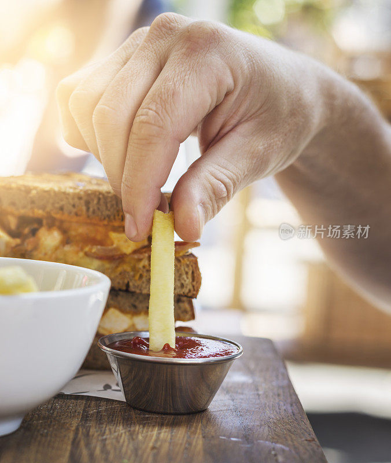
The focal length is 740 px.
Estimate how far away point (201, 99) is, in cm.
33.6
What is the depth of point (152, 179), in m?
0.332
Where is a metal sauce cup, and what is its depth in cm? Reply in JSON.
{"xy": [167, 376], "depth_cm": 31.6}
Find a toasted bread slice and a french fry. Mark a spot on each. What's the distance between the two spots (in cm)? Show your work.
Toasted bread slice: pixel (130, 318), depth: about 39.6 cm
French fry: pixel (161, 282), depth: about 32.4 cm
Gap in the image plane: about 3.1 cm
Depth gap = 39.6 - 32.4 = 7.2 cm
Distance = sqrt(gap in the image plane^2 + depth gap^2) = sqrt(3.1^2 + 7.2^2) = 7.8 cm
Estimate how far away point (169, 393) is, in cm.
31.9
